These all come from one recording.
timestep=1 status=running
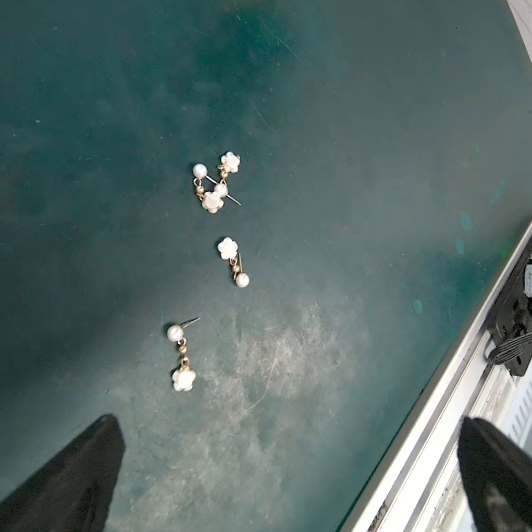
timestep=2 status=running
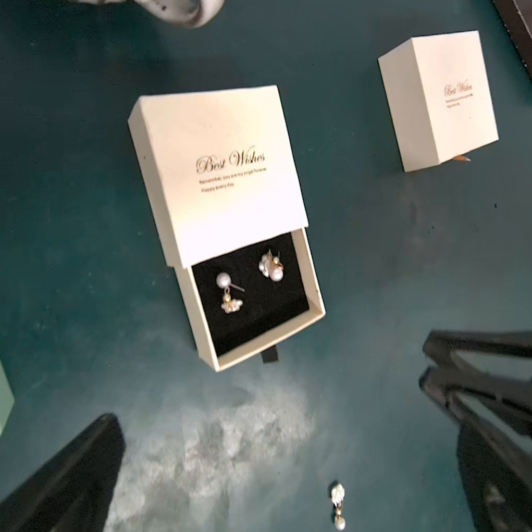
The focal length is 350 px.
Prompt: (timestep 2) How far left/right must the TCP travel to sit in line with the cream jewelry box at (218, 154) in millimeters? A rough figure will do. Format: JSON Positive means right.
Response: {"right_mm": -39}

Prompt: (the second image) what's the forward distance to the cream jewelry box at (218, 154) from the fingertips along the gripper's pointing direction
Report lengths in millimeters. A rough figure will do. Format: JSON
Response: {"answer_mm": 116}

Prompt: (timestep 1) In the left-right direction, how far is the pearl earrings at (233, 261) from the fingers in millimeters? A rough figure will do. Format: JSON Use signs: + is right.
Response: {"right_mm": -36}

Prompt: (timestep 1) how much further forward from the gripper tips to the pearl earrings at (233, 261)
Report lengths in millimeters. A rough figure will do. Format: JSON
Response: {"answer_mm": 120}

